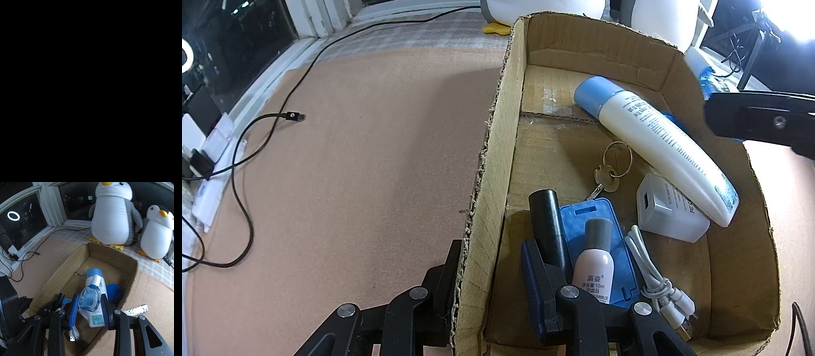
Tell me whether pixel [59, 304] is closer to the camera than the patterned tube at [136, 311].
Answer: no
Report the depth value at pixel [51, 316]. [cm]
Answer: 6.5
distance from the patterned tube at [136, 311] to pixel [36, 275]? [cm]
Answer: 35.8
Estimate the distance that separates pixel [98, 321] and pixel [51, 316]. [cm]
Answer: 9.9
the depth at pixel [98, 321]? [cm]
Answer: 12.9
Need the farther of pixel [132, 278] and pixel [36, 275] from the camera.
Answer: pixel [36, 275]
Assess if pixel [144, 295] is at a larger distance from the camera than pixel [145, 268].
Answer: no
